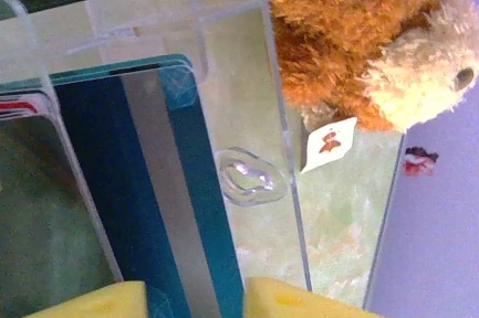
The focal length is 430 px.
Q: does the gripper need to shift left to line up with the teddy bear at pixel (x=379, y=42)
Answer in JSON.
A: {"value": false}
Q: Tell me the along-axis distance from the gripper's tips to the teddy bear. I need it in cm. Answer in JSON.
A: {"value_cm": 15}
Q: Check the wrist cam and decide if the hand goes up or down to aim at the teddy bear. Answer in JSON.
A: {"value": "up"}
